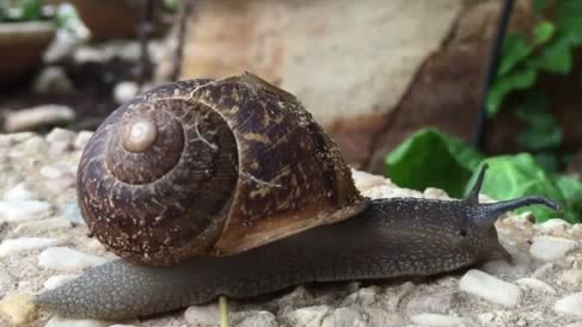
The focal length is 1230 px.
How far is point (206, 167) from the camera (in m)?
0.141
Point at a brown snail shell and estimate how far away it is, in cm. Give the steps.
Location: (209, 171)
Endpoints: (78, 183), (343, 161)
Size in pixels = √((343 - 78)² + (183 - 161)²) = 266 px
Physical size ≈ 3.1 cm
Depth = focal length × physical size / size in pixels = 1230 × 3.1 / 266 = 14.3 cm
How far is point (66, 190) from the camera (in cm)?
18.5
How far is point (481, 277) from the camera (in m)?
0.151
